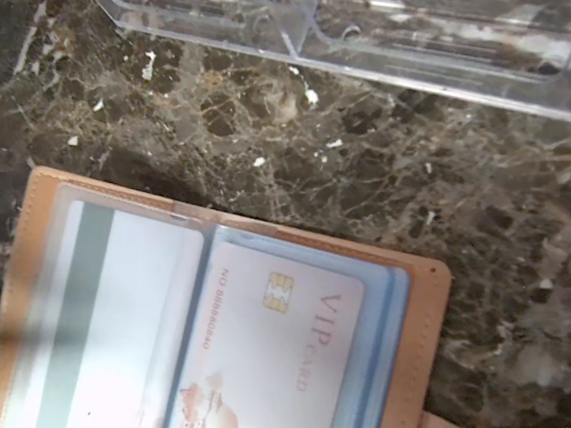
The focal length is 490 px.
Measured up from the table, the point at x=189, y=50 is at 0 centimeters.
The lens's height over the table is 16 centimeters.
